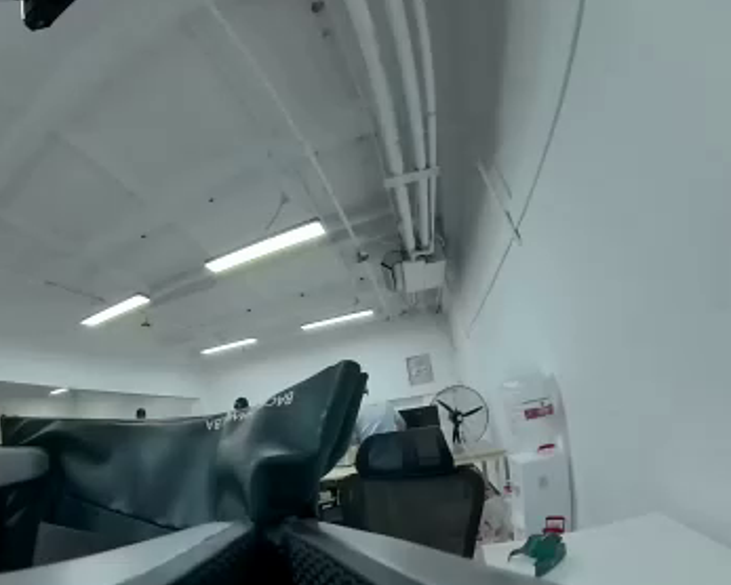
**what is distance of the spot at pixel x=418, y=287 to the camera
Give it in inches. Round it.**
About 188in.

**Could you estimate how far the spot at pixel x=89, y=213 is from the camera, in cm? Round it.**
281cm, roughly.

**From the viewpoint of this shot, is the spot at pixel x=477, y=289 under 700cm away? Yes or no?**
Yes

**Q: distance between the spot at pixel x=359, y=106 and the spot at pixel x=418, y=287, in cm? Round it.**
It's about 264cm.

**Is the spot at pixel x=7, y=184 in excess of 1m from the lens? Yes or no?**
Yes

